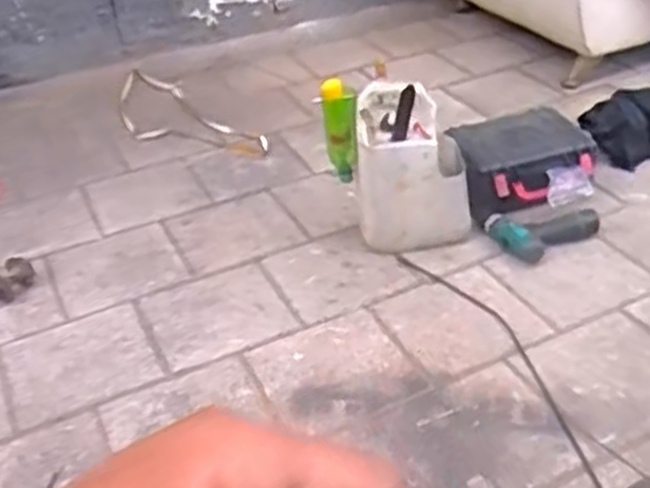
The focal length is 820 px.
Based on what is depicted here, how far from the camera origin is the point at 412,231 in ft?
5.026

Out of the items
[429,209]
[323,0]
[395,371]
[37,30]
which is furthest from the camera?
[323,0]

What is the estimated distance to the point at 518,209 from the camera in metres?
1.565

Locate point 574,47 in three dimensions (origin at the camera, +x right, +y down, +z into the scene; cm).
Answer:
(63.7, -50.3, 206.8)

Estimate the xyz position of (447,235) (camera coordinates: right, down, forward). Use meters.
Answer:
(0.234, -0.017, 1.557)

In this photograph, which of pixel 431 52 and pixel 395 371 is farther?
pixel 431 52

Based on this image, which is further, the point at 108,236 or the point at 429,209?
the point at 108,236

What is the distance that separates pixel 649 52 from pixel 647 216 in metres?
0.669

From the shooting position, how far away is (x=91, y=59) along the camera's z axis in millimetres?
2303

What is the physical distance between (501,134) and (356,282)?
442mm

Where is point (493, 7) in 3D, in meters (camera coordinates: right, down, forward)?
(0.481, -0.674, 2.326)

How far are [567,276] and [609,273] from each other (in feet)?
0.237

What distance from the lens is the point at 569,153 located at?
1.585 m

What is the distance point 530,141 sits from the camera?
1.606m

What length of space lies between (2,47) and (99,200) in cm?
65.6

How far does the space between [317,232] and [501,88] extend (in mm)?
773

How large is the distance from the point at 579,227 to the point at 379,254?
383mm

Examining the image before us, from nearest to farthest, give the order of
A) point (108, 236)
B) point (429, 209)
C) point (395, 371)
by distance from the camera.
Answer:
point (395, 371), point (429, 209), point (108, 236)

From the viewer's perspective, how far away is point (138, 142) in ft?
6.511

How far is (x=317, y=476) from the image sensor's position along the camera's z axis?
199 mm

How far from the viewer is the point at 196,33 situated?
7.780 feet

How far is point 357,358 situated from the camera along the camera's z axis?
4.407 ft
